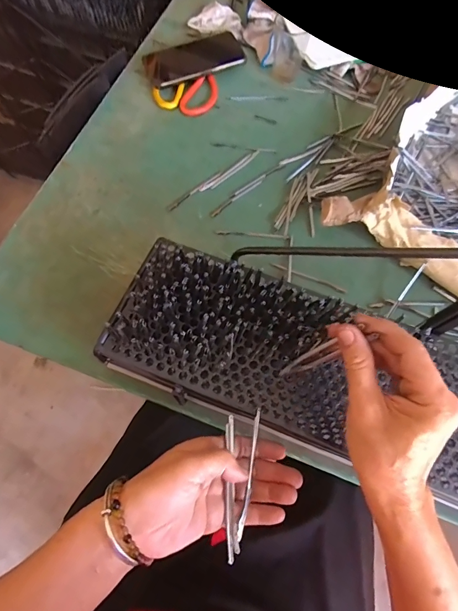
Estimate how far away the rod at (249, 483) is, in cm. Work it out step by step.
Opposite edges: (260, 408), (239, 543)
Physical span across the view ≈ 11.8 cm
Span in pixels = √((260 − 239)² + (543 − 408)²) = 137 px
Focal length ≈ 360 px
Depth = focal length × physical span ÷ span in pixels = 360 × 11.8 ÷ 137 = 31.0 cm
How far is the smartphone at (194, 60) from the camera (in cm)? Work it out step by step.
Opposite edges: (146, 74), (242, 46)
Physical span across the view ≈ 16.7 cm
Span in pixels = √((242 − 146)² + (74 − 46)²) = 100 px
Depth = focal length × physical span ÷ span in pixels = 360 × 16.7 ÷ 100 = 60.1 cm
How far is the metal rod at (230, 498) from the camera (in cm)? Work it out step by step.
Opposite edges: (226, 423), (233, 564)
Physical span across the view ≈ 11.9 cm
Span in pixels = √((233 − 226)² + (564 − 423)²) = 141 px
Depth = focal length × physical span ÷ span in pixels = 360 × 11.9 ÷ 141 = 30.4 cm
